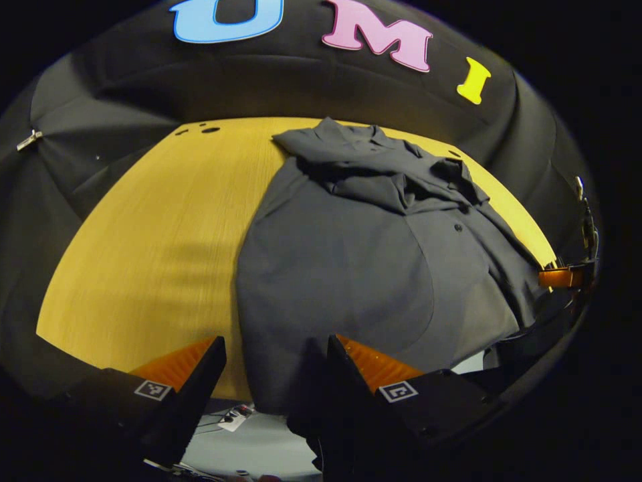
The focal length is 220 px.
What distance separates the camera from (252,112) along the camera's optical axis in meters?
0.544

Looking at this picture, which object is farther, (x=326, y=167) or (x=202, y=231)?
(x=326, y=167)

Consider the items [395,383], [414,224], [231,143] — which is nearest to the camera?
[395,383]

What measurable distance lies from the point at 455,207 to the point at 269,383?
14.41 inches

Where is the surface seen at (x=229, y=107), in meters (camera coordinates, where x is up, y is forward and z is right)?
(0.481, 0.501, -0.257)

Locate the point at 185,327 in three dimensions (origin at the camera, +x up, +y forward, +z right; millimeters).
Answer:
(-83, 138, -109)

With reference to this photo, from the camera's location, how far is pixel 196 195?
0.259m

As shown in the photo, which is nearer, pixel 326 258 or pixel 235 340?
pixel 235 340

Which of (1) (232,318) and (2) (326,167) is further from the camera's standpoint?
(2) (326,167)

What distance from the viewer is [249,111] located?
21.13 inches

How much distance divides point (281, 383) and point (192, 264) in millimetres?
150

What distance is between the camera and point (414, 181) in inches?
11.02

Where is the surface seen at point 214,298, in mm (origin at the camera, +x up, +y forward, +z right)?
(-58, 164, -92)

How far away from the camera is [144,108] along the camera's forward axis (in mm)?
363

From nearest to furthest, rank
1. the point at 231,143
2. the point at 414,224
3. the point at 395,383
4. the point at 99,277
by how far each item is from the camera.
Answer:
1. the point at 395,383
2. the point at 99,277
3. the point at 414,224
4. the point at 231,143

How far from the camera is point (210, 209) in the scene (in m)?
0.242

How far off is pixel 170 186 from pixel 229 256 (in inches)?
7.91

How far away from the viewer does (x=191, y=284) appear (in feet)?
0.550

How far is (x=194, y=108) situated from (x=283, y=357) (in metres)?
0.747

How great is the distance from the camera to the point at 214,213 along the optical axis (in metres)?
0.239

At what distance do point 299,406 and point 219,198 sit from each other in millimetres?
282

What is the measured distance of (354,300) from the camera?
0.185 m

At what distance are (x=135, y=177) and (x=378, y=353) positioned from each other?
48.6 centimetres
